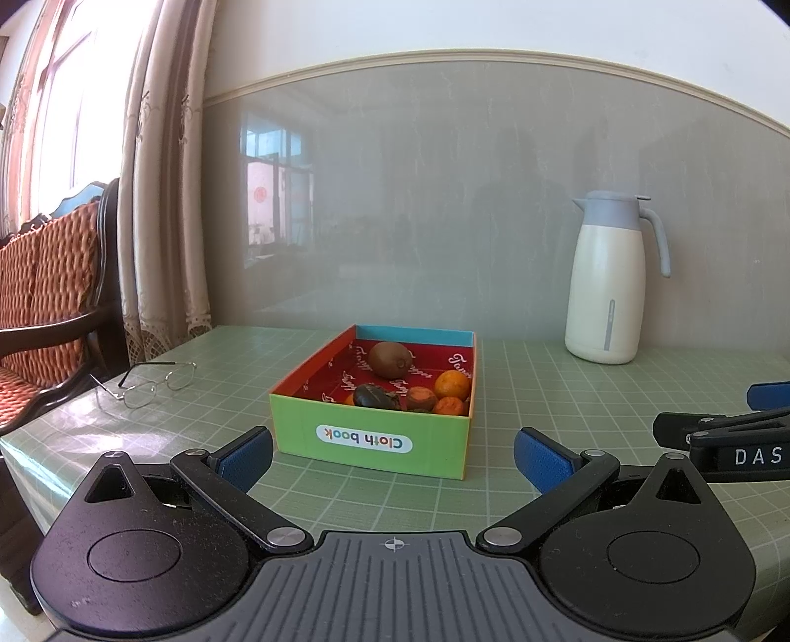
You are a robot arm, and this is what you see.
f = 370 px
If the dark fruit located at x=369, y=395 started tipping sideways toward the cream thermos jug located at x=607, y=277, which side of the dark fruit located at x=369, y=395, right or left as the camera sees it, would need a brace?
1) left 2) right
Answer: 2
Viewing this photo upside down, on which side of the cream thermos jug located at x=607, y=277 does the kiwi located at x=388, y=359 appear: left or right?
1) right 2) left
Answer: 1
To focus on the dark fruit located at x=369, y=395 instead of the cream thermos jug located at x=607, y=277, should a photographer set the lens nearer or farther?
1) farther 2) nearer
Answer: 2
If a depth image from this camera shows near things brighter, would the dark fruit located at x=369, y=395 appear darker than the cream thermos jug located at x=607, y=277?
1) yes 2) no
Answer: 2
